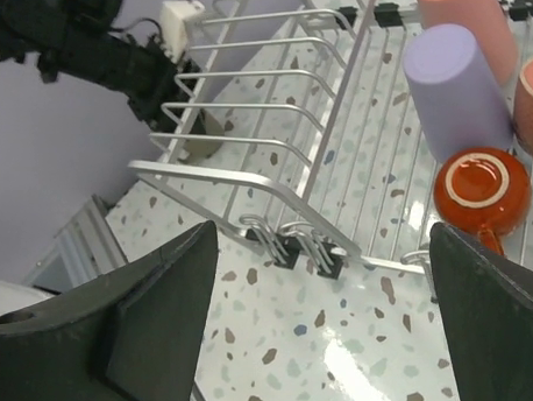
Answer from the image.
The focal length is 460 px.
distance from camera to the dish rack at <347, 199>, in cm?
54.9 cm.
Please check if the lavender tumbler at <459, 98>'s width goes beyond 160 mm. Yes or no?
No.
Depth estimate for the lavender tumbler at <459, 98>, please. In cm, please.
37.0 cm.
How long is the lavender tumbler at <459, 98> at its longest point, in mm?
112 mm.
